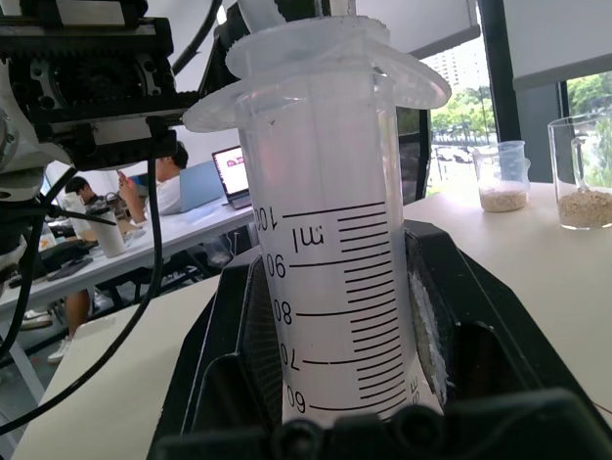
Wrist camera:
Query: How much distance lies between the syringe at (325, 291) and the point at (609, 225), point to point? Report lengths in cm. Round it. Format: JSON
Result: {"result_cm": 49}
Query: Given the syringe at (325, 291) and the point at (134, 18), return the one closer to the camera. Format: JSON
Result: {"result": "syringe at (325, 291)"}
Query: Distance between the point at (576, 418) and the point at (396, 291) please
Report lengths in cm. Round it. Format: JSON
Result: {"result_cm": 4}
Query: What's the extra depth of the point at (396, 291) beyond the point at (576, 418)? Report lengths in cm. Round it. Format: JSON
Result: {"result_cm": 3}
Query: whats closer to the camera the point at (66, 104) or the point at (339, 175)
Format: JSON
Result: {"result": "point at (339, 175)"}
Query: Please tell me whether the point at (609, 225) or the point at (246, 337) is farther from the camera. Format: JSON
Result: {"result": "point at (609, 225)"}
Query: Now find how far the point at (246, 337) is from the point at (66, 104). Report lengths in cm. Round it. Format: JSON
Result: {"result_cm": 11}
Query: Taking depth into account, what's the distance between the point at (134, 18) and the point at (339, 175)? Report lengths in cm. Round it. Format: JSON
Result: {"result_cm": 11}
